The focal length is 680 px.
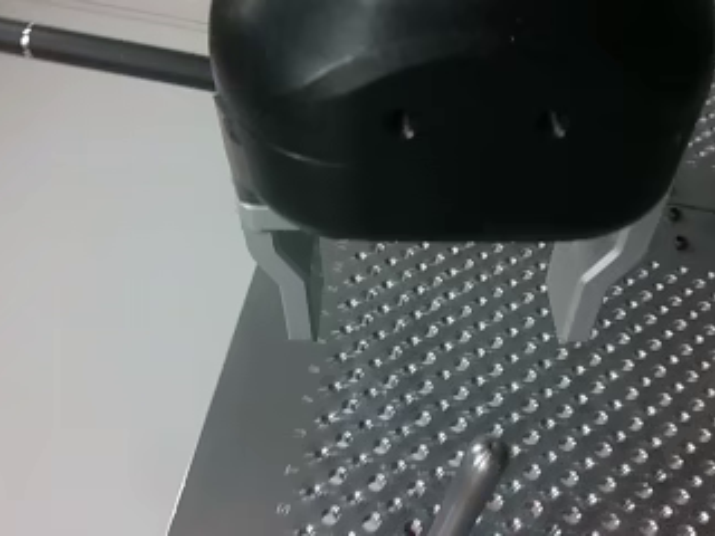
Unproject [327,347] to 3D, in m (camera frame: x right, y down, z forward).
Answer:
(-0.017, 0.046, 0.390)

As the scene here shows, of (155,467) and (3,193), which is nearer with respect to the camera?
(155,467)

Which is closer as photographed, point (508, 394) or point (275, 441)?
point (275, 441)

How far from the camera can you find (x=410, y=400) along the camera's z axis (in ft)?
1.230

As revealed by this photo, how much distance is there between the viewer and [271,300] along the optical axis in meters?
0.409

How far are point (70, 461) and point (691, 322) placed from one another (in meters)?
0.374

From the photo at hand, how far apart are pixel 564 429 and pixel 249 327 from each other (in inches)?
7.37

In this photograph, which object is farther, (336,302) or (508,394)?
(336,302)

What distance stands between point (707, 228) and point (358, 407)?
307 millimetres

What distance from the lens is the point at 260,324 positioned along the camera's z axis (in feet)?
1.302

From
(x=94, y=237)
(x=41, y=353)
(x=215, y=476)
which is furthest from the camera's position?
(x=94, y=237)

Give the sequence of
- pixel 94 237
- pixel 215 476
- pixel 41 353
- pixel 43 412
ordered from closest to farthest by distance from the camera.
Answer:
1. pixel 215 476
2. pixel 43 412
3. pixel 41 353
4. pixel 94 237

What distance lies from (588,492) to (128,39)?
52.4cm

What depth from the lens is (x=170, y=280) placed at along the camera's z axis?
43.0 centimetres

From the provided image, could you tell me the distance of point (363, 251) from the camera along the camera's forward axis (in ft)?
1.453

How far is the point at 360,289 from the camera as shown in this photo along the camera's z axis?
42.1cm

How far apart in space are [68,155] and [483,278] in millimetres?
309

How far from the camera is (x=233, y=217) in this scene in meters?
0.473

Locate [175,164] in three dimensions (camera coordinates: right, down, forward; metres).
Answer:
(-0.133, -0.076, 0.506)

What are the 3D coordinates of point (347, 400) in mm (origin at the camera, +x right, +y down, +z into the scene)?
(-5, 73, 369)

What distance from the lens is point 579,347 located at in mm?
411

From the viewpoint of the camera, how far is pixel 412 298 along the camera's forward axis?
0.421 metres

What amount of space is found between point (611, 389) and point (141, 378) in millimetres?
267
